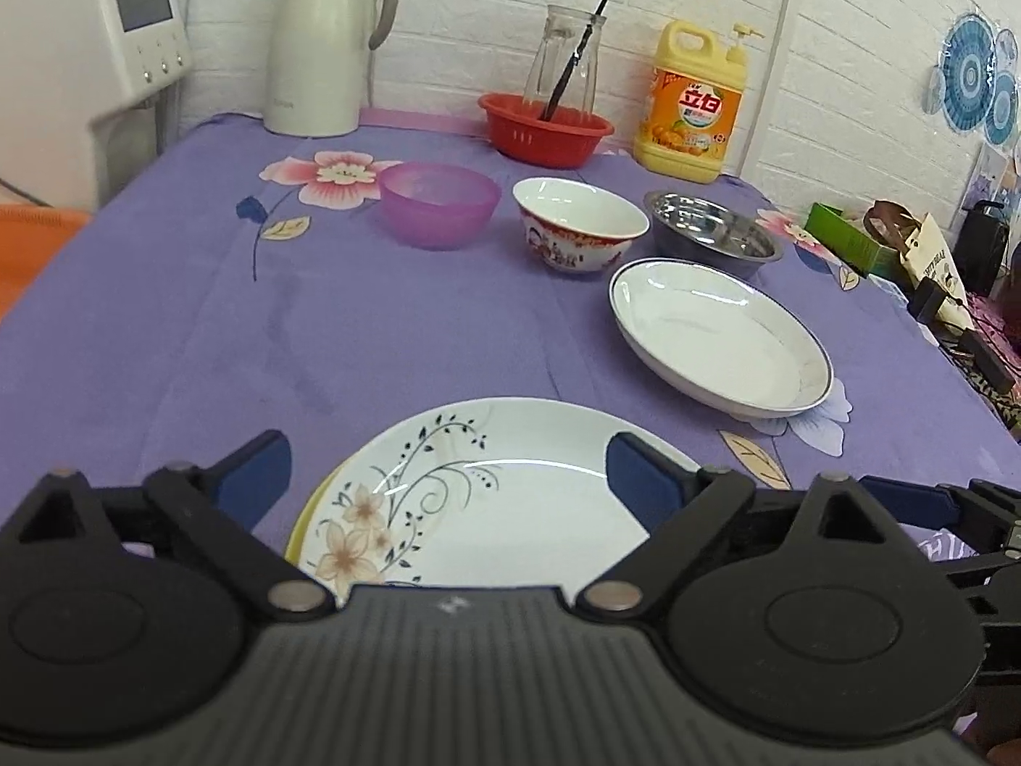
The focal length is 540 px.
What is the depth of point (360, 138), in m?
0.652
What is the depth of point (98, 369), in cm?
25.0
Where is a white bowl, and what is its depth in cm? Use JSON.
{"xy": [704, 330], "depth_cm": 37.6}
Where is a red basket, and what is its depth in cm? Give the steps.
Pixel: (559, 144)
Edge pixels: (487, 120), (596, 147)
Size in the image = sqrt((596 - 487)^2 + (147 - 120)^2) = 112 px
Physical size ≈ 14.3 cm
Depth = focal length * physical size / size in the image = 540 * 14.3 / 112 = 68.9 cm
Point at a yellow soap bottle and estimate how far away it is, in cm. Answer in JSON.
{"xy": [696, 88], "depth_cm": 68.1}
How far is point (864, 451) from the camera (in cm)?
28.5
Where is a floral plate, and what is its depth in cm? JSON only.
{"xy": [487, 490], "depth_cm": 22.0}
